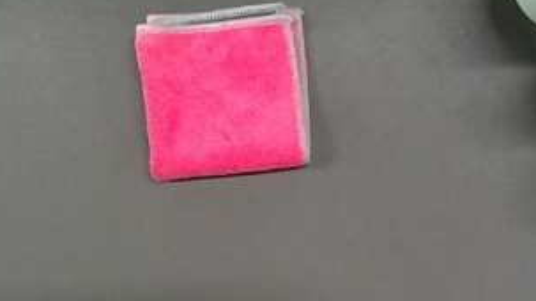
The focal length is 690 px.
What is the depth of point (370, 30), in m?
0.513
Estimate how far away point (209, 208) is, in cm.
53.6
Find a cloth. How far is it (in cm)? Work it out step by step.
Position in the image: (223, 92)
Opposite edges: (143, 100), (309, 83)
Size in pixels = √((309 - 143)² + (100 - 83)²) = 167 px
Real size ≈ 12.3 cm
Depth = focal length × real size / size in pixels = 690 × 12.3 / 167 = 50.8 cm
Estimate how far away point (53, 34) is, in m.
0.514
